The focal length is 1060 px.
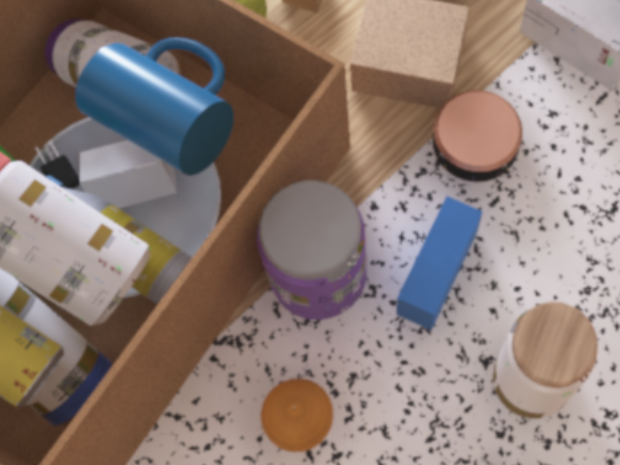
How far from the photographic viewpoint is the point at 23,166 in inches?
31.95

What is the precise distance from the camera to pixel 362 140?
40.38 inches

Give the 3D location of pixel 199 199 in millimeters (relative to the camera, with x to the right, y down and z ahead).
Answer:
(-101, -31, 994)

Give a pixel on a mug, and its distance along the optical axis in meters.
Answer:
(158, 103), 0.849 meters

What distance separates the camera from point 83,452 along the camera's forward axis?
822mm

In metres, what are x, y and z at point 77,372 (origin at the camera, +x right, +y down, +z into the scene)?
(-0.186, 0.112, 0.888)

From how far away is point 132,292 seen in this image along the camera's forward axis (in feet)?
3.08

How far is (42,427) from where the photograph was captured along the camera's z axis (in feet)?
3.12

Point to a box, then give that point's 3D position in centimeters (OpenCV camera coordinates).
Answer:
[584, 25], at (25.9, -19.6, 97.3)

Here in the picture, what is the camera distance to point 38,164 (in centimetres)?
98.9

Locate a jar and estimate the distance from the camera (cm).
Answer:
[545, 359], 79.9 cm

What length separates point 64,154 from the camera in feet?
3.29

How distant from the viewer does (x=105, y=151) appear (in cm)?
97.5
